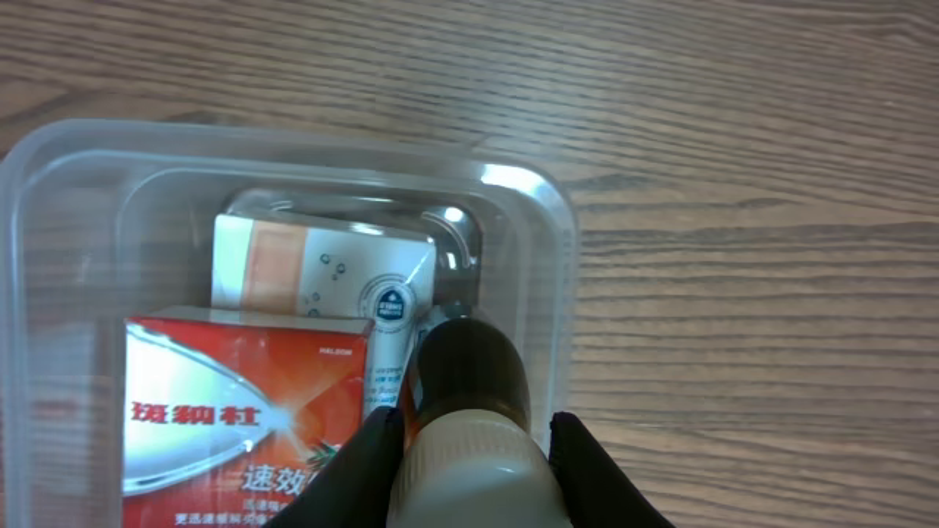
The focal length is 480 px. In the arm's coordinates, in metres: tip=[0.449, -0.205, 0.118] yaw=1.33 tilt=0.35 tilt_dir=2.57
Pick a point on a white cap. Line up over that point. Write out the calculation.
White cap: at (474, 481)
Going straight down, the gripper lands at: (467, 433)
Offset right in the picture ≈ -0.002 m
Offset up in the picture ≈ 0.005 m (measured in the arm's xy plane; from this camera angle, the point appears below the landing spot)
Picture right, in the arm's axes = (cos(yaw), sin(yaw)) = (cos(1.33), sin(1.33)) = (0.238, 0.971)
Picture up, in the arm's axes = (-sin(yaw), cos(yaw)) = (-0.971, 0.238)
Move = offset right × picture right + offset up × picture up = -0.002 × (0.238, 0.971) + 0.005 × (-0.971, 0.238) = (-0.005, -0.001) m
Goal = tip + move = (0.449, -0.205) + (-0.005, -0.001) = (0.444, -0.206) m
Distance to move = √((-0.005)² + (-0.001)²) = 0.005 m
Lined up to begin with (within 0.02 m)? 0.005 < 0.02, so yes
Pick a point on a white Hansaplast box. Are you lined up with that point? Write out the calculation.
White Hansaplast box: at (301, 264)
Going straight down, the gripper lands at: (467, 433)
Offset right in the picture ≈ -0.049 m
Offset up in the picture ≈ 0.024 m
Picture right, in the arm's axes = (cos(yaw), sin(yaw)) = (cos(1.33), sin(1.33)) = (0.238, 0.971)
Picture up, in the arm's axes = (-sin(yaw), cos(yaw)) = (-0.971, 0.238)
Move = offset right × picture right + offset up × picture up = -0.049 × (0.238, 0.971) + 0.024 × (-0.971, 0.238) = (-0.035, -0.042) m
Goal = tip + move = (0.449, -0.205) + (-0.035, -0.042) = (0.414, -0.247) m
Distance to move = √((-0.035)² + (-0.042)²) = 0.055 m
Lined up (within 0.02 m)? 0.055 ≥ 0.02, so no
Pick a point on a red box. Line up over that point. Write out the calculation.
Red box: at (242, 398)
Going straight down, the gripper lands at: (467, 433)
Offset right in the picture ≈ -0.063 m
Offset up in the picture ≈ -0.013 m (measured in the arm's xy plane; from this camera angle, the point appears above the landing spot)
Picture right, in the arm's axes = (cos(yaw), sin(yaw)) = (cos(1.33), sin(1.33)) = (0.238, 0.971)
Picture up, in the arm's axes = (-sin(yaw), cos(yaw)) = (-0.971, 0.238)
Move = offset right × picture right + offset up × picture up = -0.063 × (0.238, 0.971) + (-0.013) × (-0.971, 0.238) = (-0.002, -0.064) m
Goal = tip + move = (0.449, -0.205) + (-0.002, -0.064) = (0.447, -0.269) m
Distance to move = √((-0.002)² + (-0.064)²) = 0.064 m
Lined up to begin with (within 0.02 m)? 0.064 ≥ 0.02, so no
